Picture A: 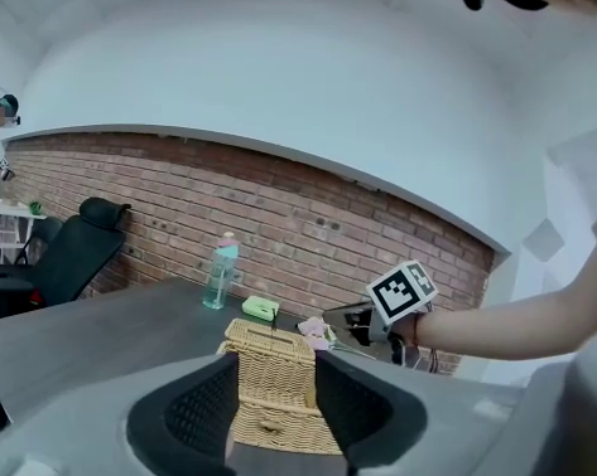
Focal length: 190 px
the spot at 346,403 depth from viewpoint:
7.4 centimetres
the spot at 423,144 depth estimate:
80.0 centimetres
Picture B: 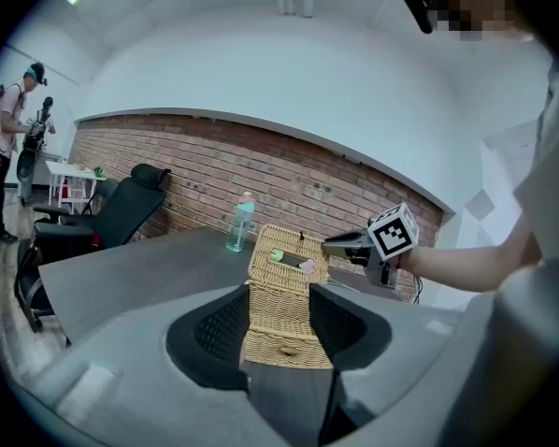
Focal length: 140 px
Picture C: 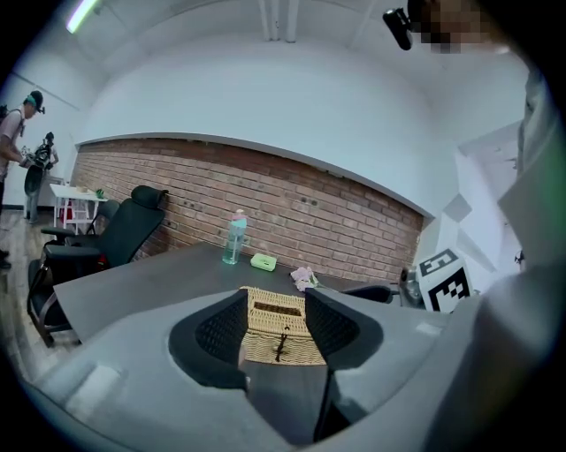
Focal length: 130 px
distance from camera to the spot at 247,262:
72.6 centimetres
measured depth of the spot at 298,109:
70.6 centimetres
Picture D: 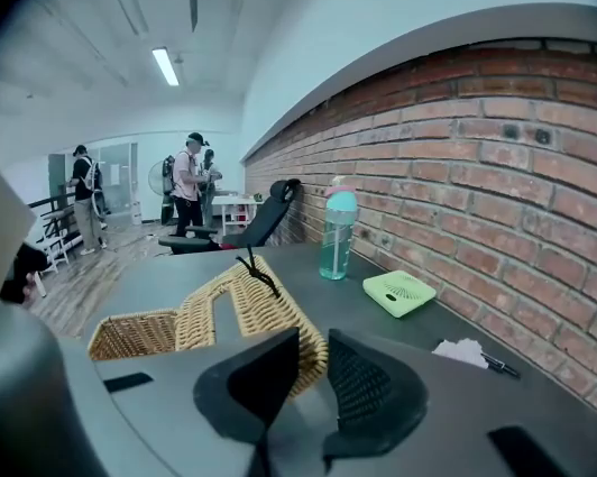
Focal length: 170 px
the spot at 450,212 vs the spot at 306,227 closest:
The spot at 450,212
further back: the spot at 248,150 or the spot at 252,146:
The spot at 248,150
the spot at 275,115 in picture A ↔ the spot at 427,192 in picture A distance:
75.1 centimetres
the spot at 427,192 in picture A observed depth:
78.5 centimetres
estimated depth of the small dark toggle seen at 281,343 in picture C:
17.9 centimetres
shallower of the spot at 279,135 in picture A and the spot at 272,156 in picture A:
The spot at 279,135 in picture A
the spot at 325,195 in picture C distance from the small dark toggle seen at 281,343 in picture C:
84.2 centimetres
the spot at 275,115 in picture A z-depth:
77.0 centimetres
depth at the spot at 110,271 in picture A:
79.2 centimetres
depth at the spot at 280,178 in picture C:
85.2 centimetres
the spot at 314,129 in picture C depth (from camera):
71.4 centimetres
